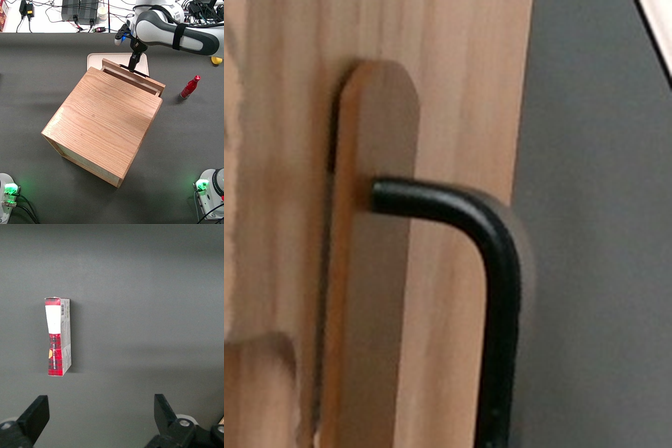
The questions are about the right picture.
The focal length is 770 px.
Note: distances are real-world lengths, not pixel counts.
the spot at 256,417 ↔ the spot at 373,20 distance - 80 millimetres
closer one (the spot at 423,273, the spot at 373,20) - The spot at 373,20
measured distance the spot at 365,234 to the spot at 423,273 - 48 millimetres
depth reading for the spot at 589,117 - 403 millimetres
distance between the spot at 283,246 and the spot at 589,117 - 294 millimetres
